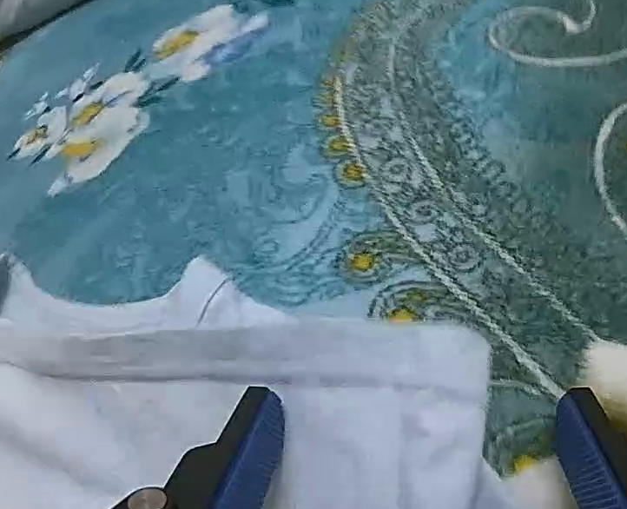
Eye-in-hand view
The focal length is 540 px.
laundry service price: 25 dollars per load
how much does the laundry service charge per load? 25 dollars
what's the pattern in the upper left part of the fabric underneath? it has a cluster of flowers printed on it.
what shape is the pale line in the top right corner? a curly swirl
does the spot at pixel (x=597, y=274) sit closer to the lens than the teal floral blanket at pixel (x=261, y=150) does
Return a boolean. true
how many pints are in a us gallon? 8 pints
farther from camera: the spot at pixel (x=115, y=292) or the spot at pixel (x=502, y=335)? spot at pixel (x=115, y=292)
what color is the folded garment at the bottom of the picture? the folded garment is white.
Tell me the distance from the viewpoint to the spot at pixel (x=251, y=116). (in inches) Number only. 9.2
